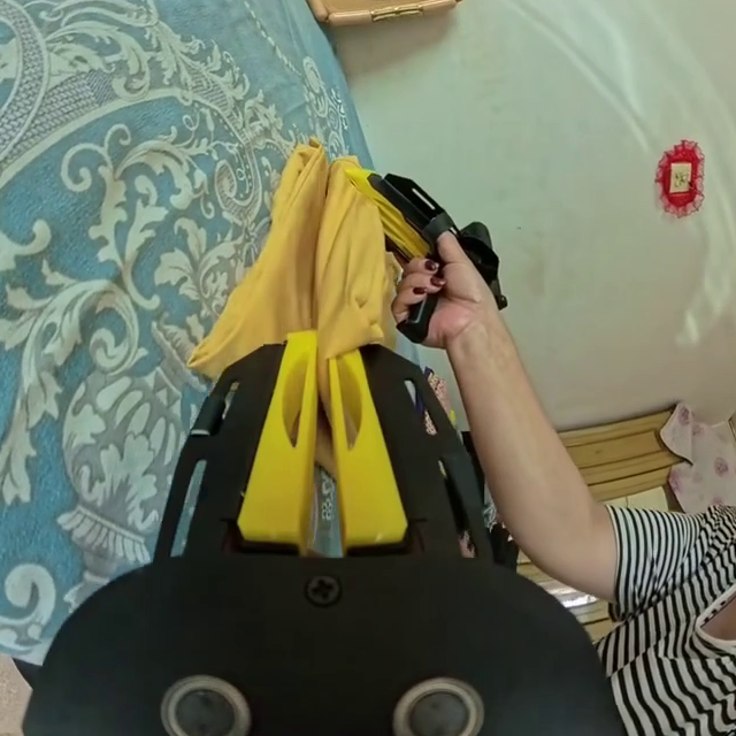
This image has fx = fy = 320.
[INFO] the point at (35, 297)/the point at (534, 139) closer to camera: point at (35, 297)
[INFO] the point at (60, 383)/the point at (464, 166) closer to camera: point at (60, 383)
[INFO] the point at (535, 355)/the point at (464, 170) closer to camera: point at (464, 170)
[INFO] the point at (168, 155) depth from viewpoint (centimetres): 17
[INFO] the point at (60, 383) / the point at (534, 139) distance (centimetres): 145
